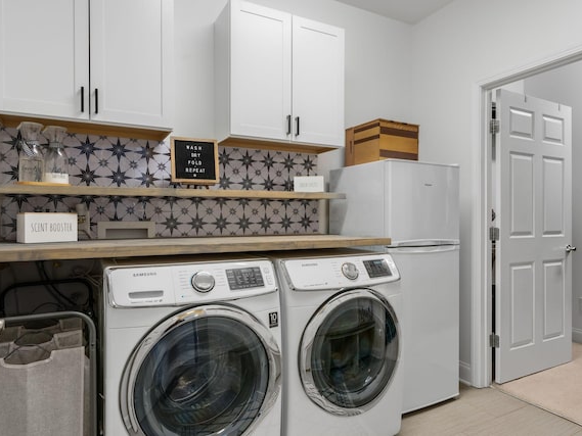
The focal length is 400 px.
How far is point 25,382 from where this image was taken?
140 cm

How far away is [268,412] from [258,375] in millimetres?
174

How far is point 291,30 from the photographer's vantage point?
242 centimetres

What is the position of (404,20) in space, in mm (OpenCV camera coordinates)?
(938, -1628, 3268)

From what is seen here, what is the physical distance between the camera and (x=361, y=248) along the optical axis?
2516mm

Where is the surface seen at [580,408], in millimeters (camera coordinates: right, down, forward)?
(1792, 1183, 2411)

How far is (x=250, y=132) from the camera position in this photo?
7.61 ft

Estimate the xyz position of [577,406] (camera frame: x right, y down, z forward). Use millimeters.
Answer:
(1790, 1182, 2434)

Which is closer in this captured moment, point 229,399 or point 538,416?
point 229,399

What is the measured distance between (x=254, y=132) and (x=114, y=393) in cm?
148

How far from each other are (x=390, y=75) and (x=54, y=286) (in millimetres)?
2781

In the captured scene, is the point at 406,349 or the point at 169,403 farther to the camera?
the point at 406,349

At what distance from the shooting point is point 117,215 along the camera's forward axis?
2.30m

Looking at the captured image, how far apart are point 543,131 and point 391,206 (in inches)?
65.5

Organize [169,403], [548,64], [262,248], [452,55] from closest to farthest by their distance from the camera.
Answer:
[169,403] < [262,248] < [548,64] < [452,55]

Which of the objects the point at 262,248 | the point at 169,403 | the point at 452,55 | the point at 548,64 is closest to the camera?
the point at 169,403

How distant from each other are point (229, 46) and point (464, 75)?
1.69 meters

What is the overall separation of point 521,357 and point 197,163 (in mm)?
2656

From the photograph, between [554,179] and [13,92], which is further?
[554,179]

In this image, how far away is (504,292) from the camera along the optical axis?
2809 mm

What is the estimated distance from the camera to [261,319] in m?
1.74

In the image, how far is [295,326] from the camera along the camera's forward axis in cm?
184

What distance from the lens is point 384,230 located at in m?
2.34
